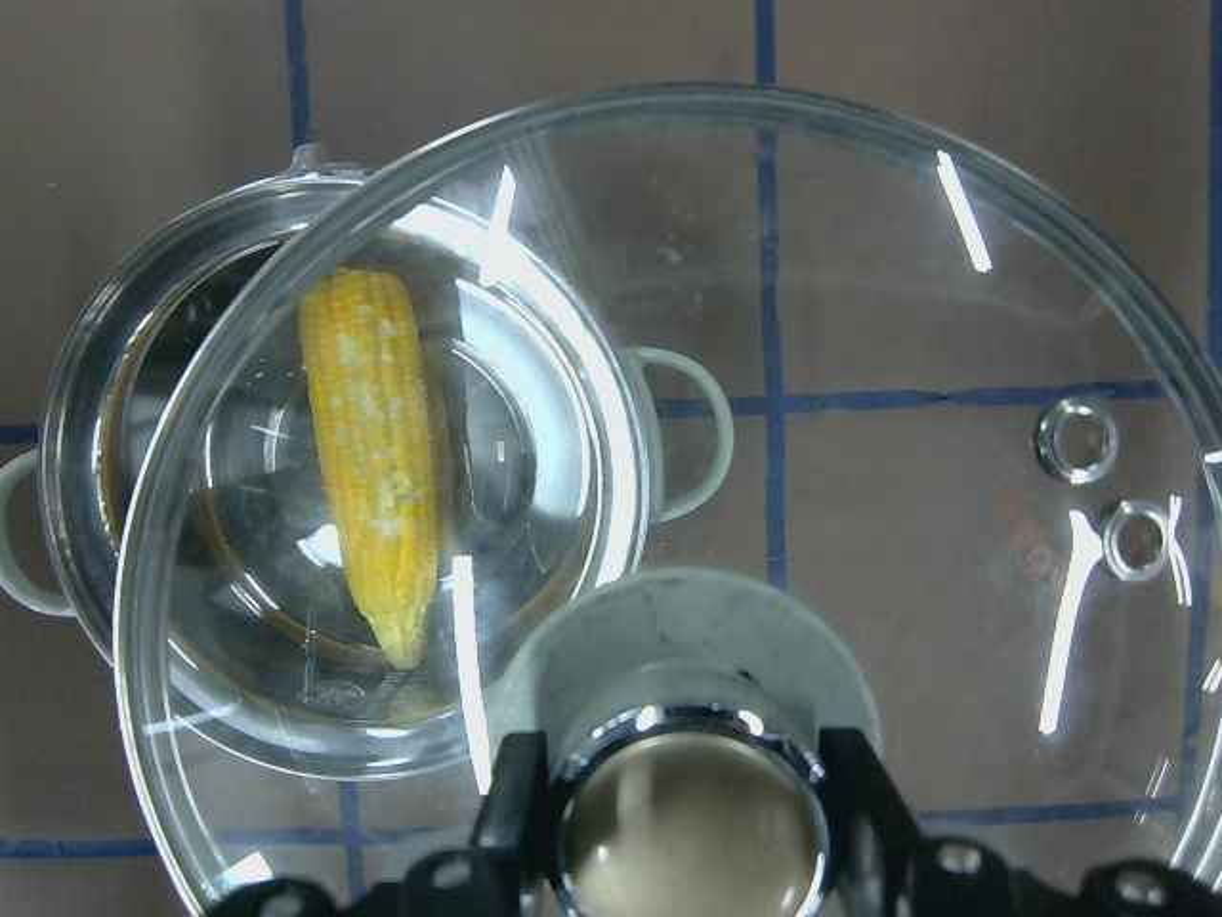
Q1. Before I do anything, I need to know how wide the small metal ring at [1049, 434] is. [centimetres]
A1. The small metal ring at [1049, 434] is approximately 4.5 centimeters in width.

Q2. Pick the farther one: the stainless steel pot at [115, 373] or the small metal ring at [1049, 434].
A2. Depth comparison of the stainless steel pot at [115, 373] and the small metal ring at [1049, 434]: the farther is the small metal ring.

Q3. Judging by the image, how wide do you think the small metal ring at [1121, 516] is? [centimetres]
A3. Width-wise, the small metal ring at [1121, 516] comes in at 3.8 centimeters.

